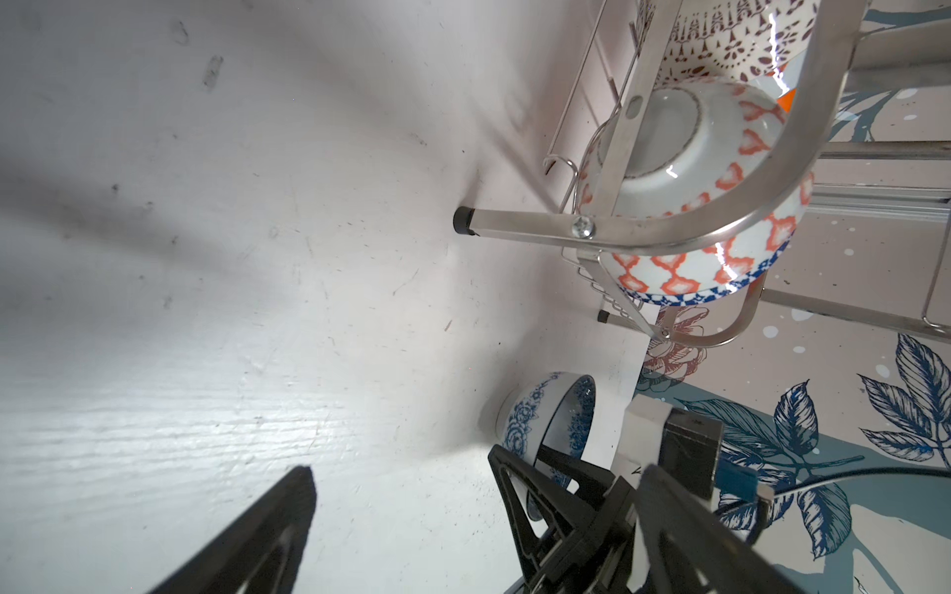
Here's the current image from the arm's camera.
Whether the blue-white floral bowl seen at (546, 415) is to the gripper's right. yes
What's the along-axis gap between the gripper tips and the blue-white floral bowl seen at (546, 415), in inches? about 4.9 in
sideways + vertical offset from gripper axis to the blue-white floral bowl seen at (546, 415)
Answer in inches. right 2.3 in; down 4.1 in
